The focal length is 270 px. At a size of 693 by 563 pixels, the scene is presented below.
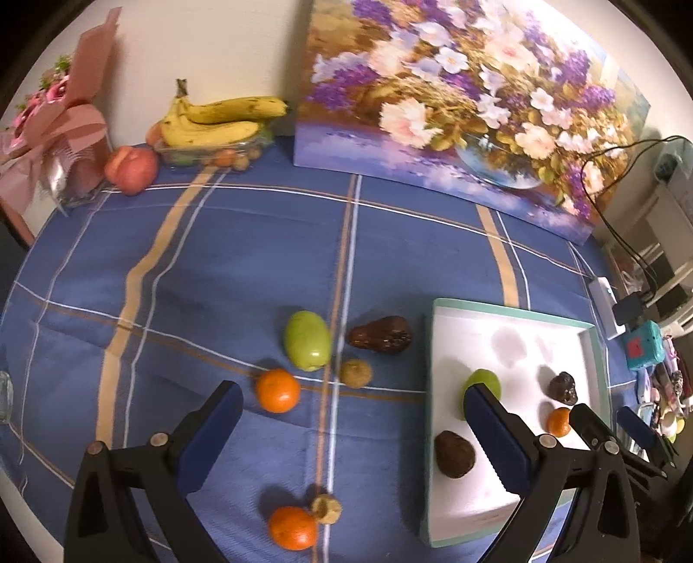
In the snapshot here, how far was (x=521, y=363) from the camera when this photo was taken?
0.253 metres

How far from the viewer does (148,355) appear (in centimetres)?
19.8

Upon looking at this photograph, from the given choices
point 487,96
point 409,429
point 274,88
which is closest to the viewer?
point 409,429

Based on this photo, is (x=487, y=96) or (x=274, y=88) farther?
(x=274, y=88)

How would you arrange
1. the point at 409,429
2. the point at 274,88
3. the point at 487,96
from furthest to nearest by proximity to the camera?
1. the point at 274,88
2. the point at 487,96
3. the point at 409,429

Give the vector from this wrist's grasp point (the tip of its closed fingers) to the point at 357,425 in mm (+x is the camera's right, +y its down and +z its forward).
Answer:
(6, 67, 76)

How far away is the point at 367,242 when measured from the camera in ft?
0.956

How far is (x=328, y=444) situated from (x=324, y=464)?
18mm

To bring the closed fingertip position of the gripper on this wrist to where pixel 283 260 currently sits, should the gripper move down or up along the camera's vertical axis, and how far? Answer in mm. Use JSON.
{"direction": "up", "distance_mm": 80}

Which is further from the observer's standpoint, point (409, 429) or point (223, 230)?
point (223, 230)

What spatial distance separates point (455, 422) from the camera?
21.6 cm

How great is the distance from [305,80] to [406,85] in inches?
5.07

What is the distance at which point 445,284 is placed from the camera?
28.1cm

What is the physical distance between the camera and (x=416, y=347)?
0.247 m

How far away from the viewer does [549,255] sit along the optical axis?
35.4 centimetres

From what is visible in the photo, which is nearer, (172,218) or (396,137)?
(172,218)

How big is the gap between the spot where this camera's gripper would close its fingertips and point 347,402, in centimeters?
9.7

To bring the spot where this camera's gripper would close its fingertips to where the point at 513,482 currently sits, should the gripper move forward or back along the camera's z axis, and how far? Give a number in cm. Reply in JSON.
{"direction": "back", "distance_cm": 7.2}

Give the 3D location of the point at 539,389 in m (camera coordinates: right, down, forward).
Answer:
(0.219, 0.099, 0.241)

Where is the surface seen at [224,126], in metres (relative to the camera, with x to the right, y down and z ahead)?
(-0.178, -0.251, 0.281)

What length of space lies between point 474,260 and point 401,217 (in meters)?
0.106

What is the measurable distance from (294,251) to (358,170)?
0.566ft

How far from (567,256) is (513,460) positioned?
1.605ft

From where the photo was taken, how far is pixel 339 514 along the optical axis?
0.156m

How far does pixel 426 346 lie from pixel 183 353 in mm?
225

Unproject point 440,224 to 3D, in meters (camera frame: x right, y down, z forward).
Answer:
(0.119, -0.105, 0.327)

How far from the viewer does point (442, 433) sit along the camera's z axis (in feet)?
0.646
